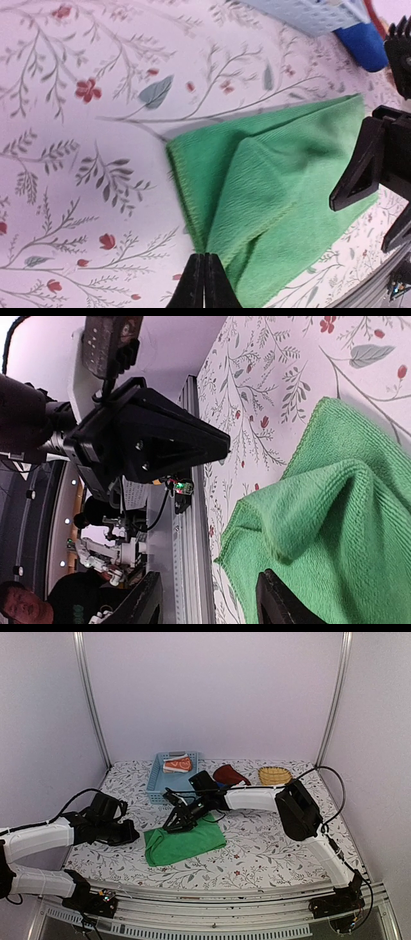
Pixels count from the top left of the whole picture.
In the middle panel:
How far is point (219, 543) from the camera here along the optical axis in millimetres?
242

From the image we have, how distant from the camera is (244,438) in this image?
0.739 ft

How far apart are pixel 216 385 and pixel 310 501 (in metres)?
0.28

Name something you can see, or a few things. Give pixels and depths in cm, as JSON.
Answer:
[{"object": "cloth", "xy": [334, 528], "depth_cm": 8.9}]

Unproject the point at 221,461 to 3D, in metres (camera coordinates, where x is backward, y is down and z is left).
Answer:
(-0.268, -0.009, -0.019)

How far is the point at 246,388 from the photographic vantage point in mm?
234

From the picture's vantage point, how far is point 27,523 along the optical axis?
3.32 metres

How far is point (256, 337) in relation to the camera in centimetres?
22.1

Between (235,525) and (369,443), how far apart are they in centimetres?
12.3

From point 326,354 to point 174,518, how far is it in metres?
0.39

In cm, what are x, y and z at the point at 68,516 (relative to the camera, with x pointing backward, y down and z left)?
(-435.9, 113.2, 324.3)

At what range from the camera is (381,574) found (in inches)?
2.55

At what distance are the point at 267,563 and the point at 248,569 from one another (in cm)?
2.3

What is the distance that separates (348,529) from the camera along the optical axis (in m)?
0.08

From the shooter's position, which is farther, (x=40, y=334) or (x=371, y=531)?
(x=40, y=334)

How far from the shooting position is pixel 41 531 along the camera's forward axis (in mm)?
3669

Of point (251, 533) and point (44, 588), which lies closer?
point (251, 533)

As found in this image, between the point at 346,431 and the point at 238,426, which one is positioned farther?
the point at 238,426
